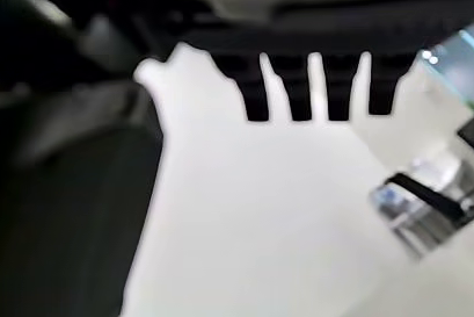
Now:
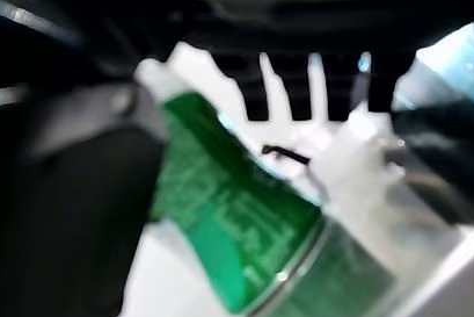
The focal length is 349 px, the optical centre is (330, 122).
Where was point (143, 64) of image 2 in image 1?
on the gripper
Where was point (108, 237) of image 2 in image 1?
on the gripper
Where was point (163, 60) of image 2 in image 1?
on the gripper
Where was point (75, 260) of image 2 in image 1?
on the gripper
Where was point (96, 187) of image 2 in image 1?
on the gripper
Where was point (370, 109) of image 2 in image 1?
on the gripper
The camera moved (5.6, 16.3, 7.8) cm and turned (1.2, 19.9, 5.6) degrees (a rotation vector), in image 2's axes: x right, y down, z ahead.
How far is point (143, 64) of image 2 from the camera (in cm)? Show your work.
In image 1: it moves with the camera, so can't triangulate
Depth by eye ≈ 7.1 cm
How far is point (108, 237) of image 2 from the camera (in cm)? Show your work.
In image 1: it moves with the camera, so can't triangulate
Depth by eye ≈ 7.2 cm
